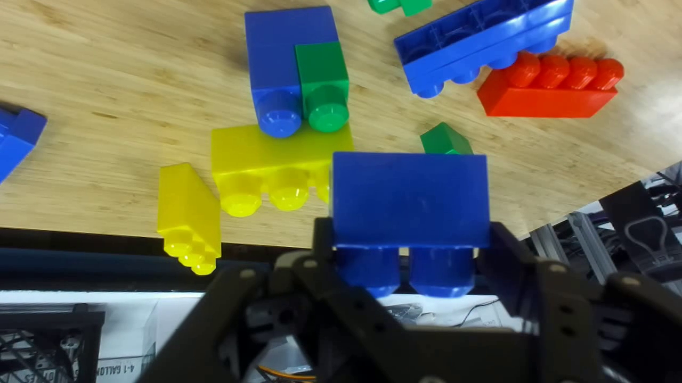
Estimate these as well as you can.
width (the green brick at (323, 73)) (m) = 0.030
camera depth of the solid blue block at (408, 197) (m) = 0.154
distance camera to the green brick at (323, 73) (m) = 0.249
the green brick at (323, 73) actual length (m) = 0.060
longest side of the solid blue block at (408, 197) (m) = 0.063
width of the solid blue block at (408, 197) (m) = 0.038
